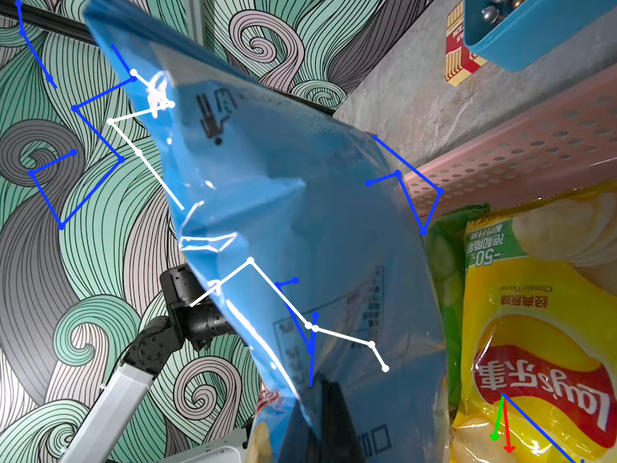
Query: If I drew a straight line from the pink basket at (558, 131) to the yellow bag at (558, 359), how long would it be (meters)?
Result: 0.134
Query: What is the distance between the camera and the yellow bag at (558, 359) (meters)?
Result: 0.147
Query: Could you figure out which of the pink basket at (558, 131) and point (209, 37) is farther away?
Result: point (209, 37)
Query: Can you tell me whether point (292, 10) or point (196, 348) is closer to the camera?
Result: point (196, 348)
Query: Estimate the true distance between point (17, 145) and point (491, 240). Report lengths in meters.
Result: 0.945
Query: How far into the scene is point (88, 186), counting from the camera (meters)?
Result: 0.714
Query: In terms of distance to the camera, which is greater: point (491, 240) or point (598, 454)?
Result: point (491, 240)
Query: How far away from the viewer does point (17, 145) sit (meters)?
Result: 0.669
